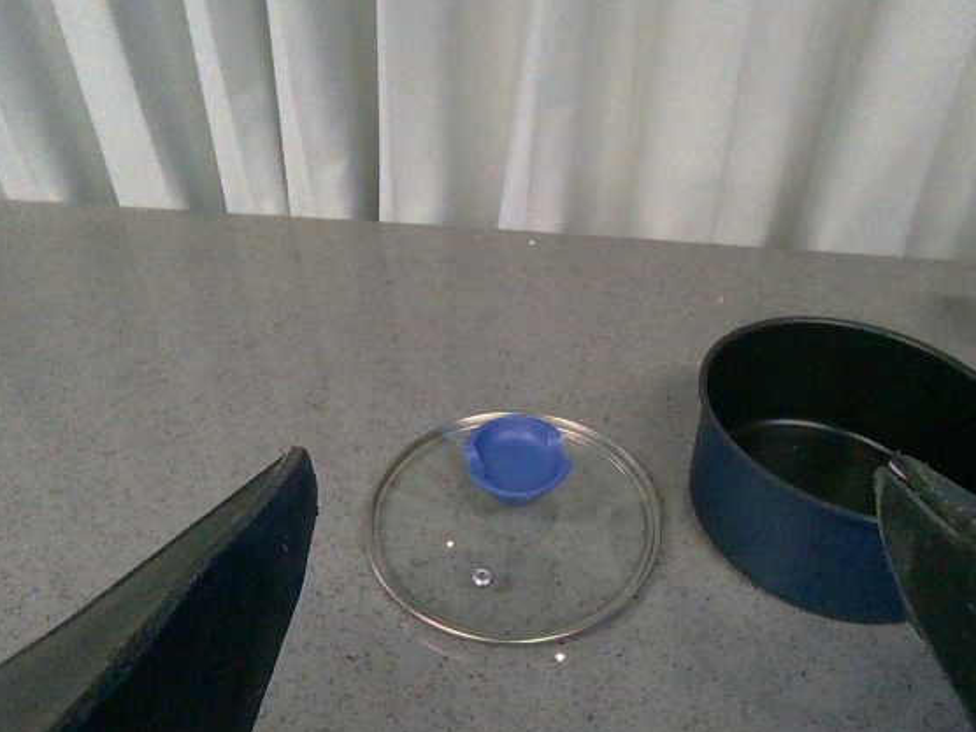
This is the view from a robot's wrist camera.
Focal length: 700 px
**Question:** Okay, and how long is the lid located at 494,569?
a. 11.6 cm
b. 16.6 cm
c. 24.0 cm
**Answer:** b.

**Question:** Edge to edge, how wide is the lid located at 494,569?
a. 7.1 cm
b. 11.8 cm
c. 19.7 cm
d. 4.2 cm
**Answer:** b.

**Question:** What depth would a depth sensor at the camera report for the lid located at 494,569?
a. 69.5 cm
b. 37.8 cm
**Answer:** b.

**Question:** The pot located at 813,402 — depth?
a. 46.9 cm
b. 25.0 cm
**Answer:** a.

